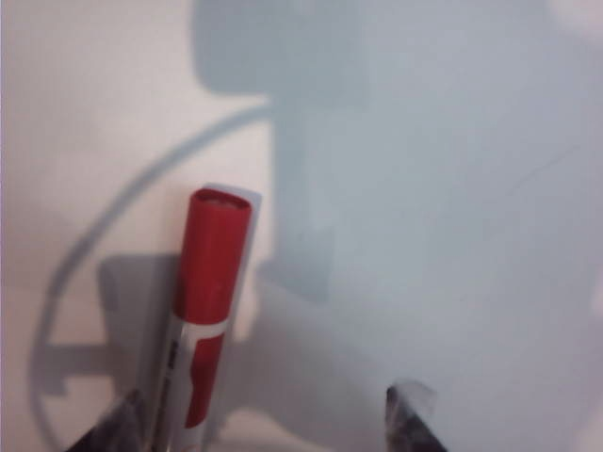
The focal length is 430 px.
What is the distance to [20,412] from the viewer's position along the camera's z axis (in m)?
0.138

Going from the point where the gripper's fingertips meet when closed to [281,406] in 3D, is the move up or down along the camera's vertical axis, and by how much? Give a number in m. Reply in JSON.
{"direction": "down", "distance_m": 0.022}

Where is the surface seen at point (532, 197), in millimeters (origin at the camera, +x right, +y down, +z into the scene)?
(64, -8, 121)

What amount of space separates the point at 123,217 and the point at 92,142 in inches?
0.83

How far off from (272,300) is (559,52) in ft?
0.335

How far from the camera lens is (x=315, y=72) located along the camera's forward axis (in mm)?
109

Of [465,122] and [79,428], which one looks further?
[79,428]

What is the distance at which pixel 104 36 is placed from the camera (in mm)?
105

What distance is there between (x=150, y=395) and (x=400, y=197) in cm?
9.9

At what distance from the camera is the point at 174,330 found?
0.114 m

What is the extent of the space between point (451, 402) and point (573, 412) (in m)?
0.043

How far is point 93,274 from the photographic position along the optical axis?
0.407ft

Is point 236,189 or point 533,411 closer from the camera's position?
point 236,189

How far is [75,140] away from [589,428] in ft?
0.613

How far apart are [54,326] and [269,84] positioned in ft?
0.313

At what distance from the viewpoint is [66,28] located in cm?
10.4

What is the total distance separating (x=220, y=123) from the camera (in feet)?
0.368

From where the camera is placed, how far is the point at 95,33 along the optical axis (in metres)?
0.105

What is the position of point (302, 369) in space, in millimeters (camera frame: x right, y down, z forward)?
(-1, 46, 136)

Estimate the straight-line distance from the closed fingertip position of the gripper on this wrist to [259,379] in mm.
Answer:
43

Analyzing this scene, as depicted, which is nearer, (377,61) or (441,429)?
(377,61)

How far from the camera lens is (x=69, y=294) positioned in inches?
4.94

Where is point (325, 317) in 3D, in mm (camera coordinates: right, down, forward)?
(6, 29, 131)

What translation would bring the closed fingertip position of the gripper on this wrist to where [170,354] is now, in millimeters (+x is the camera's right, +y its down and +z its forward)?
(-28, -2, 21)

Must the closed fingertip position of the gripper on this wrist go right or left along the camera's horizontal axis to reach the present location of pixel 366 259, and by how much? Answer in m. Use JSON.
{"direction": "right", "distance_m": 0.027}
